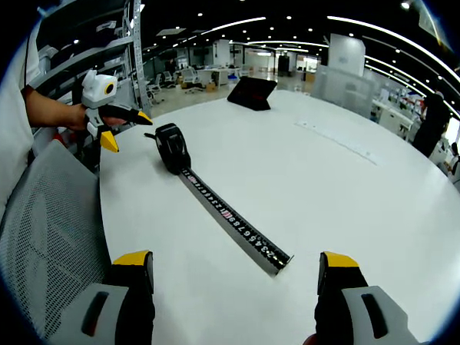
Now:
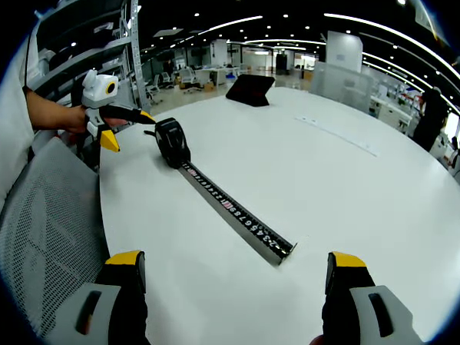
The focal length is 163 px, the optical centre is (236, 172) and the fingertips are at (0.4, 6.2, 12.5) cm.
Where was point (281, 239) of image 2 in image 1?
[278, 250]
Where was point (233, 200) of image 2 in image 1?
[232, 209]
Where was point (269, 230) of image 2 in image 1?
[268, 241]
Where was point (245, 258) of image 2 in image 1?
[243, 267]
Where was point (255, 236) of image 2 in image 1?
[253, 246]
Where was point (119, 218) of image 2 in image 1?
[119, 221]
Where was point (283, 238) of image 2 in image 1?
[281, 249]
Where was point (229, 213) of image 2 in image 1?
[228, 223]
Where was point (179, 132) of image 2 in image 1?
[179, 138]
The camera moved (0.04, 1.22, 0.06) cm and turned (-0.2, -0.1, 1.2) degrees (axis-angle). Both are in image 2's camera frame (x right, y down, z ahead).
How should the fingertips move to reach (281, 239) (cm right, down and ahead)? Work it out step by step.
In image 1: (278, 250)
Lens distortion: too large to triangulate
Estimated depth ~ 16.5 cm
Right of the camera ~ 4.9 cm
Down from the camera ~ 7.4 cm
From the fingertips = (right, down, depth) - fingertips = (4.9, 7.4, 16.5) - (0.4, 6.2, 12.5) = (4.5, 1.2, 4.0) cm
Between the fingers? no
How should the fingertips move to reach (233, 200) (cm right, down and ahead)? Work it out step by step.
In image 1: (232, 209)
Lens distortion: small
With the camera's turn undone = (232, 209) rotated by (0.2, 0.1, -1.2) degrees = (233, 208)
Shift in y = 208 - 200 = 8 px, too small to triangulate
Estimated depth ~ 21.8 cm
Right of the camera = (x - centre x) * depth / focal length = (233 - 236) * 21.8 / 163 = -0.4 cm
Down from the camera = (y - centre y) * depth / focal length = (200 - 172) * 21.8 / 163 = 3.7 cm
From the fingertips = (right, down, depth) - fingertips = (-0.4, 3.7, 21.8) - (0.4, 6.2, 12.5) = (-0.8, -2.5, 9.3) cm
Between the fingers? no
